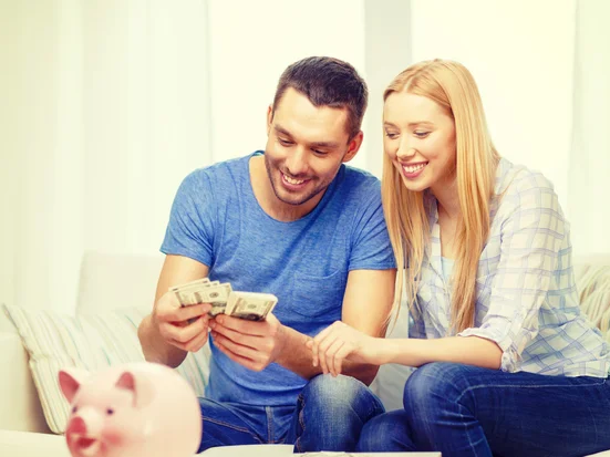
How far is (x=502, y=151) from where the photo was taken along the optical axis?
3434 mm

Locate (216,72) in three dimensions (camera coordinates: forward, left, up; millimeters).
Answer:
(3582, 385, 678)

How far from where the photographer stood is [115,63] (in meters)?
3.72

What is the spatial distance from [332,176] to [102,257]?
85cm

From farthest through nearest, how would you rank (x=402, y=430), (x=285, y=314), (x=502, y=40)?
1. (x=502, y=40)
2. (x=285, y=314)
3. (x=402, y=430)

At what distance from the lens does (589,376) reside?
177 centimetres

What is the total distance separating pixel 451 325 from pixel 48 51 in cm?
262

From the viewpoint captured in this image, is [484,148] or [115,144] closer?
[484,148]

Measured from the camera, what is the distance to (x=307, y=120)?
6.55ft

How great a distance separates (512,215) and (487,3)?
1900 millimetres

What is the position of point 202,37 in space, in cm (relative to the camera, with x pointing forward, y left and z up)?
(361, 45, 84)

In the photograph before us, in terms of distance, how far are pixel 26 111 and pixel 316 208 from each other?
217 centimetres

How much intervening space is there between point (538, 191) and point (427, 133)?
27 cm

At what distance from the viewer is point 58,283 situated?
385cm

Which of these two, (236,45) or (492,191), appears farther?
(236,45)

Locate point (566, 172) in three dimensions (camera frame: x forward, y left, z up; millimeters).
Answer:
(3419, -1079, 233)

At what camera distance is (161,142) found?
3664 millimetres

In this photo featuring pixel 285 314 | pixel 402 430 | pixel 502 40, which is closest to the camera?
pixel 402 430

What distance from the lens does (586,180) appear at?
3412mm

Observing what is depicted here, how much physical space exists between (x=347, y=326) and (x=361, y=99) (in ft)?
2.17

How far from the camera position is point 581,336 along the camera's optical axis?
183 centimetres

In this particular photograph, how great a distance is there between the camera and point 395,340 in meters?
1.71
